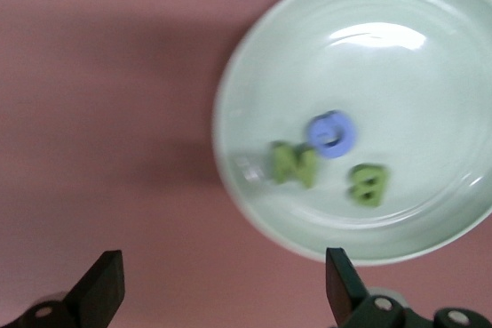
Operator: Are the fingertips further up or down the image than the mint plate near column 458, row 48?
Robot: down
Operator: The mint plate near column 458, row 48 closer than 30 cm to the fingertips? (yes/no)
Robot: yes
